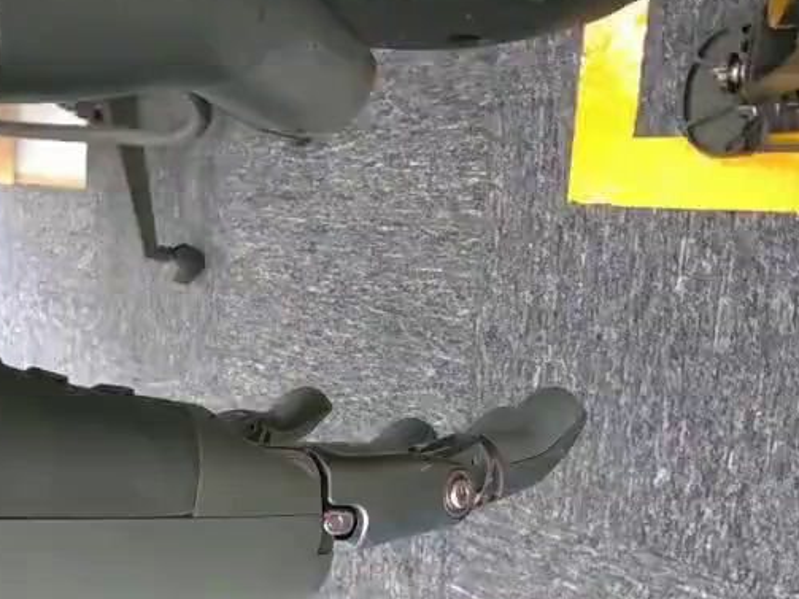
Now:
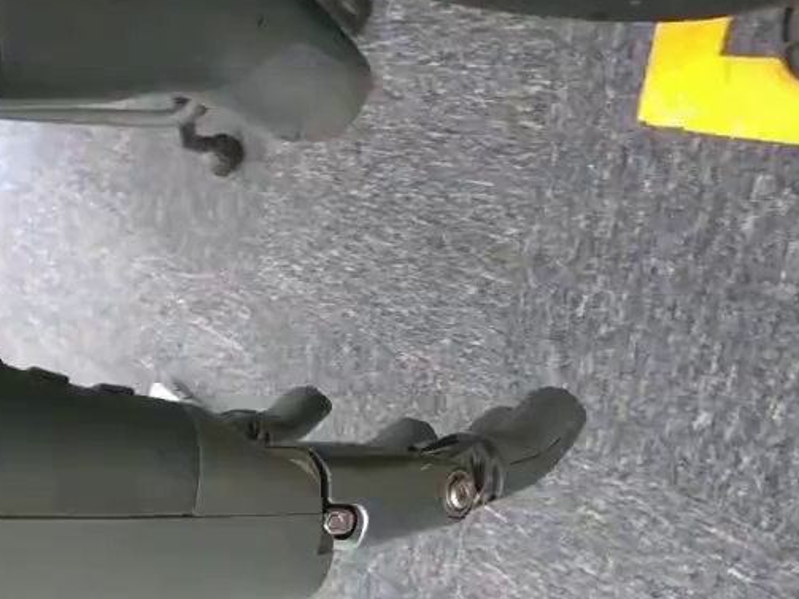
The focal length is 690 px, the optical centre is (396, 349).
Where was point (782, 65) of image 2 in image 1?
[688, 142]
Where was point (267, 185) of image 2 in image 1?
[228, 288]
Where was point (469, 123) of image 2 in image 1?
[415, 215]
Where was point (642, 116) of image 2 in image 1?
[572, 196]
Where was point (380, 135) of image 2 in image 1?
[333, 234]
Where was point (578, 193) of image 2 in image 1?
[522, 270]
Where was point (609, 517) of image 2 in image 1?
[584, 586]
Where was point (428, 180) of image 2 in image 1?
[381, 271]
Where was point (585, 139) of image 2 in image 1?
[523, 221]
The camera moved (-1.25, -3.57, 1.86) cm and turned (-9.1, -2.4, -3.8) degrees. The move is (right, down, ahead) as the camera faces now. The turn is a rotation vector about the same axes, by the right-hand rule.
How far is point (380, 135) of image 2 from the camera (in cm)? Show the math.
Same point in image 1: (333, 234)
Lens distortion: small
Without the rotation = (333, 234) rotated by (9.1, 2.4, 3.8) degrees = (372, 115)
Disparity in y = 115 − 135 = -20 px
Pixels from centre = 115 − 349 = -234 px
Depth = (focal length × move down − pixels from centre × move ahead) / disparity = (690 × (-3.57) − (-234) × 1.86) / (-20) = (-2463.3 − (-435.24)) / (-20) = -2028.06 / (-20) = 101.4 cm
